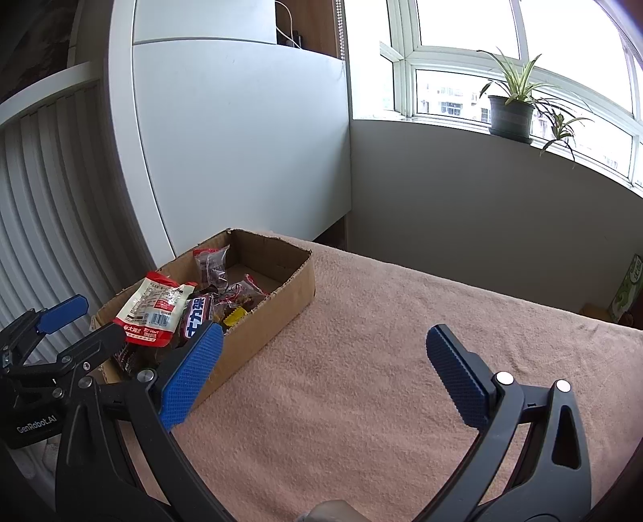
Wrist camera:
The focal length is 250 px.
the pink towel @ x=402, y=341 depth value: 0.245 meters
the red-and-white pouch @ x=154, y=311 depth: 0.197 meters
Euclidean the potted plant @ x=510, y=112–the pink towel @ x=402, y=341: 0.661 meters
the spot at pixel x=491, y=173 camera distance: 0.551 meters
